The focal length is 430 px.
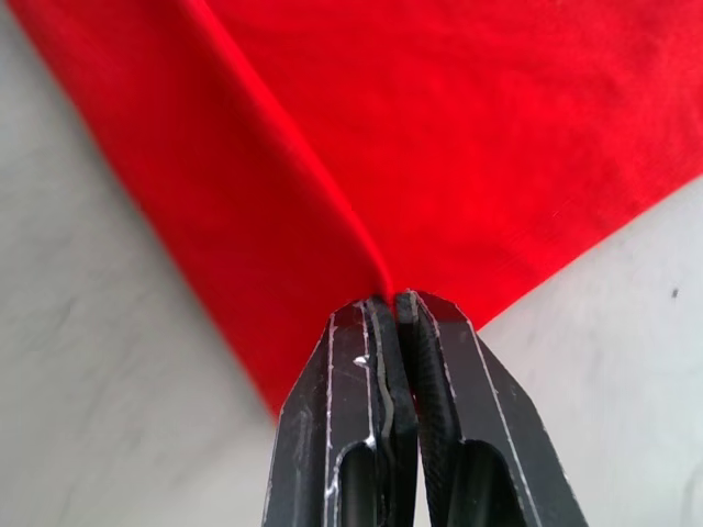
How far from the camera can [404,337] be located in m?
0.083

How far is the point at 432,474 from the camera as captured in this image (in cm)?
6.5

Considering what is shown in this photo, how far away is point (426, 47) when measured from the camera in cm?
13.3

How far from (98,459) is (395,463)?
97 mm

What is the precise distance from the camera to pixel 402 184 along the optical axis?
12.8 cm

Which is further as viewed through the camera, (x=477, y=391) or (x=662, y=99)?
(x=662, y=99)

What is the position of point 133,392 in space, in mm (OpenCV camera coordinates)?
(-61, 37, 119)

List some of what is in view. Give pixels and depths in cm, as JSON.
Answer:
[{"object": "t-shirt", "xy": [374, 265], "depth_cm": 11.3}]

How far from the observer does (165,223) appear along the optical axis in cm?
11.7

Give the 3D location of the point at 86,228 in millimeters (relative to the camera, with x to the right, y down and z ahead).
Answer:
(-75, -9, 121)

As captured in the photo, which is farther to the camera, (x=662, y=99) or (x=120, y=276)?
(x=662, y=99)

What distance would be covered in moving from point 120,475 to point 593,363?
148 mm

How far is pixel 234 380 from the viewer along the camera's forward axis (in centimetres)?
12.0

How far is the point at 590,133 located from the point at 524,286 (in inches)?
2.40

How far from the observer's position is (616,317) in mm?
145

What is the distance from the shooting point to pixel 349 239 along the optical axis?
0.368 ft

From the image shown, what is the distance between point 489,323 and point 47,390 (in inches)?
5.07
